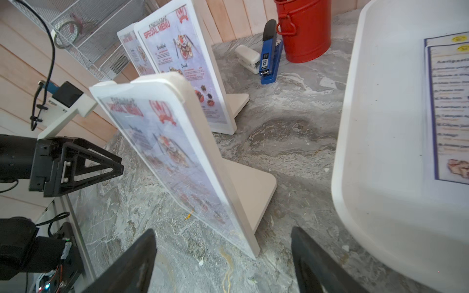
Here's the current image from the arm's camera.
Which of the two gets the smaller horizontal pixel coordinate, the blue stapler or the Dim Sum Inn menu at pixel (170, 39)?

the Dim Sum Inn menu

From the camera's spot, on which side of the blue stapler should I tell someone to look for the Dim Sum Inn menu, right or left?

left

